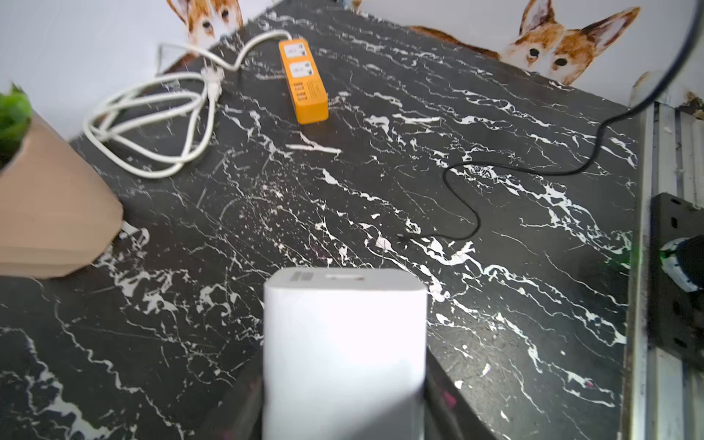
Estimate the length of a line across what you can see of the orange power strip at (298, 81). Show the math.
True span ≈ 4.9 cm
Endpoints: (288, 84), (319, 76)
Span in pixels = √((319 - 288)² + (84 - 76)²) = 32 px
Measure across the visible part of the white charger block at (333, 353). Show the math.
True span ≈ 4.3 cm
Endpoints: (263, 353), (425, 355)
Span in pixels = √((425 - 263)² + (355 - 353)²) = 162 px
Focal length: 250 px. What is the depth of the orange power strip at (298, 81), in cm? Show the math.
Depth = focal length × true span / span in pixels = 250 × 4.9 / 32 = 38.3 cm
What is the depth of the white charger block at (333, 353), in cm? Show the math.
Depth = focal length × true span / span in pixels = 250 × 4.3 / 162 = 6.6 cm
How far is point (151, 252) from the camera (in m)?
0.279
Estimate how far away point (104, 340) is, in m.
0.237
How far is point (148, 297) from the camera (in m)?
0.256
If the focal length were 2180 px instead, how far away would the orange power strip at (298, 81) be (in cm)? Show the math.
Depth = focal length × true span / span in pixels = 2180 × 4.9 / 32 = 333.8 cm
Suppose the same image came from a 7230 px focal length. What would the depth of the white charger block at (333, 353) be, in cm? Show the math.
Depth = focal length × true span / span in pixels = 7230 × 4.3 / 162 = 191.9 cm
